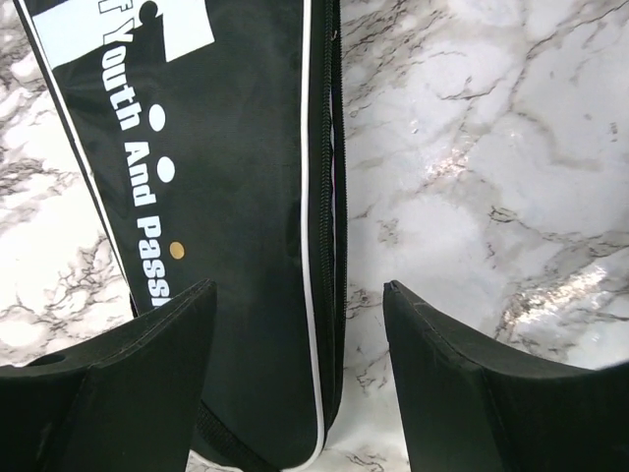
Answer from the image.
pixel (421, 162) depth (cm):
21.9
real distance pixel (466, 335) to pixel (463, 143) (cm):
15.2
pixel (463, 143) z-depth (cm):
21.5
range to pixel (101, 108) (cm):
19.5
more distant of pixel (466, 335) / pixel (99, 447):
pixel (466, 335)
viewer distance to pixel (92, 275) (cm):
26.7
